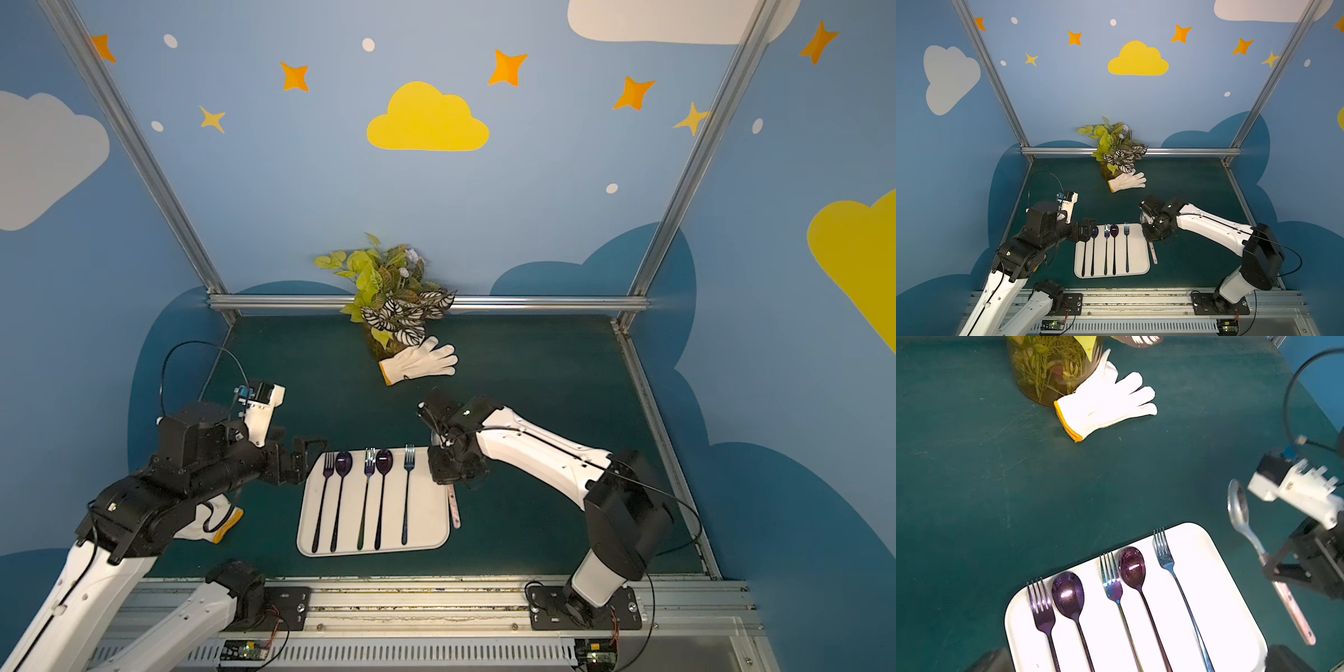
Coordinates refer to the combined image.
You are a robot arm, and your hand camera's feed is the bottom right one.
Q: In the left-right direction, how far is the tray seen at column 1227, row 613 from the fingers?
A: right by 130 mm
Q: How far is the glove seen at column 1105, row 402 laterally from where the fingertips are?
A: left by 57 mm
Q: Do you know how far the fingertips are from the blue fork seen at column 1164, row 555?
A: 299 mm
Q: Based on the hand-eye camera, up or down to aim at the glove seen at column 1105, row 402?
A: up
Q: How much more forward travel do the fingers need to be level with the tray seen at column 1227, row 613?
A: 211 mm
